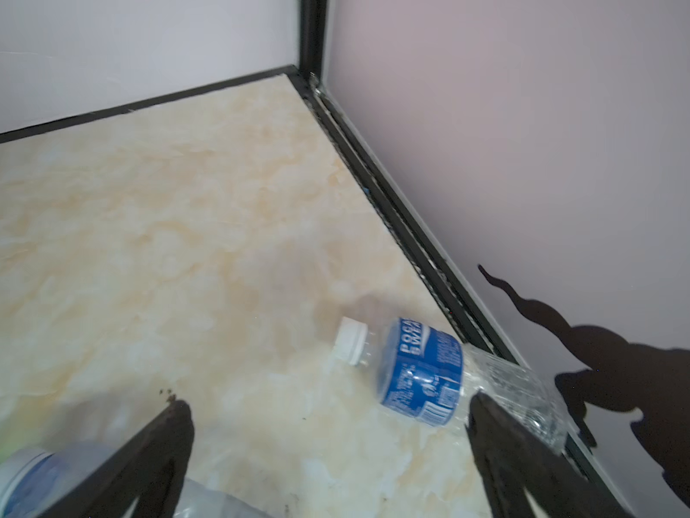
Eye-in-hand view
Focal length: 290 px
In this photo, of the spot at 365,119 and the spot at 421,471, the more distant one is the spot at 365,119.
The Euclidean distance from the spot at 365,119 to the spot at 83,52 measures 0.34 m.
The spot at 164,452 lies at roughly 0.08 m from the camera.
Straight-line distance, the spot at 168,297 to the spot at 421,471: 0.25 m.
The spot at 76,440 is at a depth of 0.20 m.
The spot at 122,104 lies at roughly 0.36 m from the camera.
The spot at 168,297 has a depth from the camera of 0.25 m.
